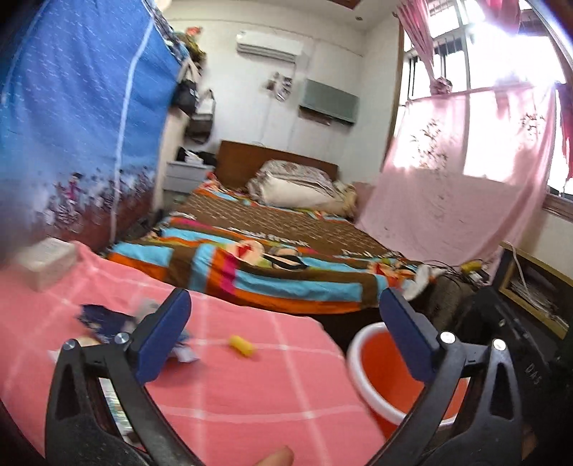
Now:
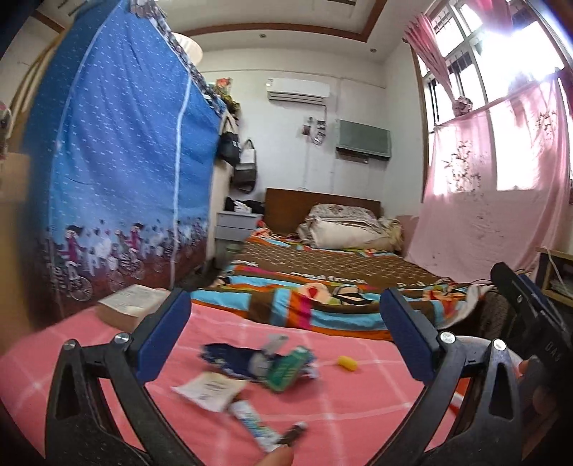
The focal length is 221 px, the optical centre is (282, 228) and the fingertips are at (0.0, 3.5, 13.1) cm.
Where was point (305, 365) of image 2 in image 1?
[178, 343]
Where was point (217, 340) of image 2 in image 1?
[109, 299]
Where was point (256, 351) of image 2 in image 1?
[129, 318]
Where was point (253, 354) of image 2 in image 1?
[125, 321]
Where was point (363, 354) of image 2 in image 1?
[268, 336]
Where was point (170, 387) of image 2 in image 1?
[47, 350]
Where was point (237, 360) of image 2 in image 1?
[111, 326]
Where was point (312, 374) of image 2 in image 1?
[182, 355]
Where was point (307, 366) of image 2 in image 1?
[181, 344]
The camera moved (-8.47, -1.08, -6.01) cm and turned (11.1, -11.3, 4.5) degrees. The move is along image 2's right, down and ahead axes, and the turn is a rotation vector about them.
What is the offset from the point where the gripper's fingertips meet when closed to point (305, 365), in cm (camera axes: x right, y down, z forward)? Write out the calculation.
Same point in image 1: (178, 343)
Lens distortion: too large to triangulate
Estimated depth ≈ 21.5 cm
Right of the camera ≈ 2.6 cm
Down from the camera ≈ 15.5 cm
From the fingertips = (right, down, depth) − fingertips = (2.6, 15.5, 21.5) − (0.0, 3.5, 13.1) = (2.6, 12.0, 8.4) cm
Would closing now pinch that exact spot? no
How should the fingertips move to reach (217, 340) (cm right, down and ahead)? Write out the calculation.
Same point in image 1: (109, 299)
Lens distortion: too large to triangulate
Estimated depth ≈ 30.1 cm
Right of the camera ≈ -10.0 cm
Down from the camera ≈ 17.3 cm
From the fingertips = (right, down, depth) − fingertips = (-10.0, 17.3, 30.1) − (0.0, 3.5, 13.1) = (-10.0, 13.8, 17.0) cm
Would closing now pinch that exact spot? no
